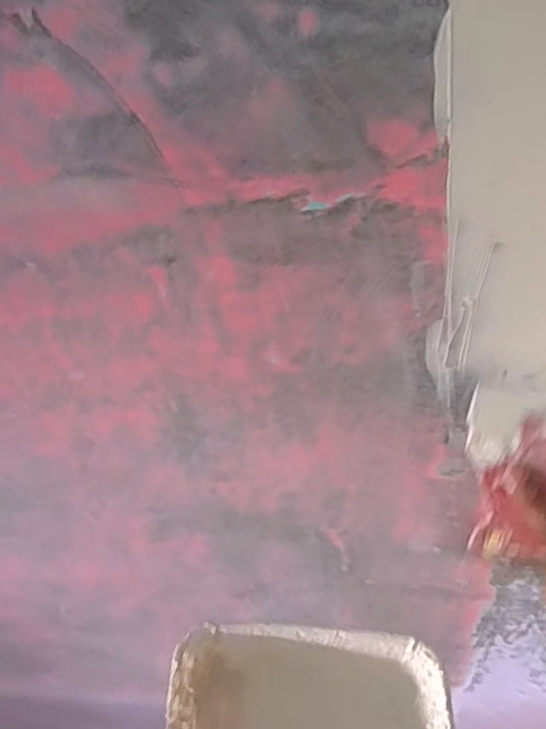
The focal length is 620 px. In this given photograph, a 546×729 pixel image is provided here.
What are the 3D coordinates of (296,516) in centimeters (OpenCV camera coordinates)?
(2.0, 12.9, 52.9)

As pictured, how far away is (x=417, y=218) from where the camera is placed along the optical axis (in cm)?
31.5

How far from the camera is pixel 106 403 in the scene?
1.462ft

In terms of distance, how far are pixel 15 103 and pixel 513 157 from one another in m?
0.236

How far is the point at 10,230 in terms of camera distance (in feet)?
1.132

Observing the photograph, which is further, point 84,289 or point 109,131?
point 84,289

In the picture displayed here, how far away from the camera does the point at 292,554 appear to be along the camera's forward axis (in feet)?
1.884

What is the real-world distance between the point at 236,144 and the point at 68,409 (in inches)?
9.66

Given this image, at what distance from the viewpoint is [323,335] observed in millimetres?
379

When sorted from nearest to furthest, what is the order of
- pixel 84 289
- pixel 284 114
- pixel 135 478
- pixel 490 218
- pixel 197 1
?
pixel 197 1, pixel 284 114, pixel 490 218, pixel 84 289, pixel 135 478

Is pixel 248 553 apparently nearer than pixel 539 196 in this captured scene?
No

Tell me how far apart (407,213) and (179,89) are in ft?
0.409

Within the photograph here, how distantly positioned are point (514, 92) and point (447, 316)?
128mm

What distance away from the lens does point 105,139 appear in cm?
30.2

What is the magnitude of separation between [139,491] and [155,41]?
354 millimetres

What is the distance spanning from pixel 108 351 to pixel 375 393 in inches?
6.93

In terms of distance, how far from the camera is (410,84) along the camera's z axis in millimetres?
270

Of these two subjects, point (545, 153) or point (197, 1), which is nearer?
point (197, 1)

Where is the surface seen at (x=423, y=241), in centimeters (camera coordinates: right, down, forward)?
(7.9, -6.5, 32.5)

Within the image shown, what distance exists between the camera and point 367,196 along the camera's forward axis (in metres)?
0.310

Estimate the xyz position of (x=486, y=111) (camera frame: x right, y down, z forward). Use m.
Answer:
(0.096, -0.113, 0.276)

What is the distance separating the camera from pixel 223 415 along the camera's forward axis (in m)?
0.441

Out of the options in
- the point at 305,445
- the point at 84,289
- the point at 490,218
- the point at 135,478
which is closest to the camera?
the point at 490,218
